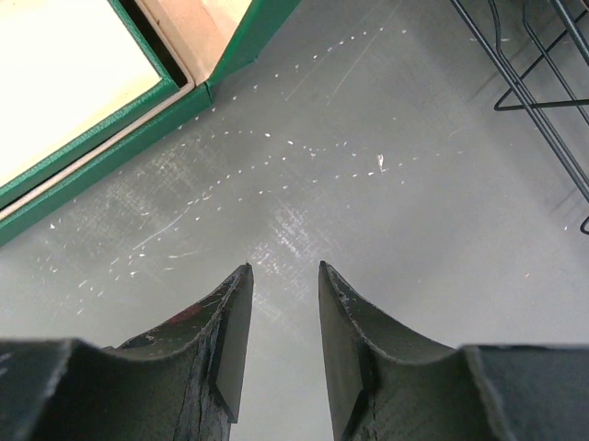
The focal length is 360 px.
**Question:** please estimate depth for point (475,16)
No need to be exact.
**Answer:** Estimated at 24 cm.

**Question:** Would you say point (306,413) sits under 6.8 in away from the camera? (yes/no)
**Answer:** no

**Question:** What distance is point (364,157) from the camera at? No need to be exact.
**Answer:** Maybe 25 cm.

